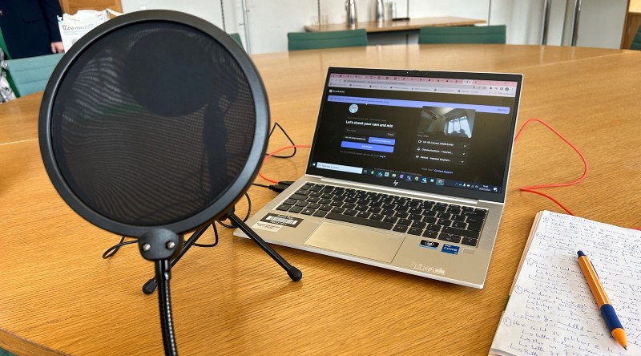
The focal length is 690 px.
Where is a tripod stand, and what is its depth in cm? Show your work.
Pixel: (247, 232)
Edges: (143, 286), (295, 267)
Apparent size = sqrt((295 - 143)^2 + (286 - 267)^2) = 153 px
True size: about 16.7 cm
Distance from the camera = focal length * true size / apparent size = 690 * 16.7 / 153 = 75.3 cm
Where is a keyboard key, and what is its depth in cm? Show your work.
Pixel: (360, 220)
Edges: (326, 215), (392, 226)
Apparent size = sqrt((392 - 326)^2 + (226 - 215)^2) = 67 px
True size: about 7.9 cm
Distance from the camera = focal length * true size / apparent size = 690 * 7.9 / 67 = 81.4 cm
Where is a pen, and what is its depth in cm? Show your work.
Pixel: (602, 300)
Edges: (578, 251), (626, 349)
Apparent size = sqrt((626 - 578)^2 + (349 - 251)^2) = 109 px
True size: about 10.5 cm
Distance from the camera = focal length * true size / apparent size = 690 * 10.5 / 109 = 66.5 cm
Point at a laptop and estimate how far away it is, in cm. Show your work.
Pixel: (405, 173)
Edges: (236, 233), (515, 115)
Apparent size = sqrt((515 - 236)^2 + (233 - 115)^2) = 303 px
True size: about 39.1 cm
Distance from the camera = focal length * true size / apparent size = 690 * 39.1 / 303 = 89.0 cm
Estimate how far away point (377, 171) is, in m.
0.928
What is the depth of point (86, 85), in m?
0.640
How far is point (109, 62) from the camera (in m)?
0.634
